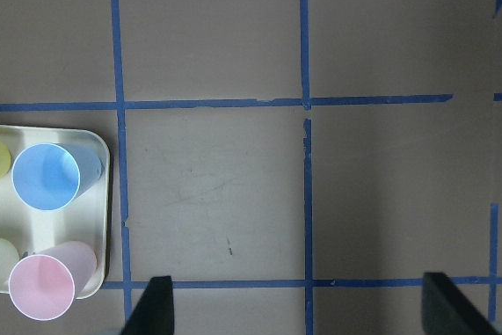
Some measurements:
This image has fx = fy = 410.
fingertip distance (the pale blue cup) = 0.44 m
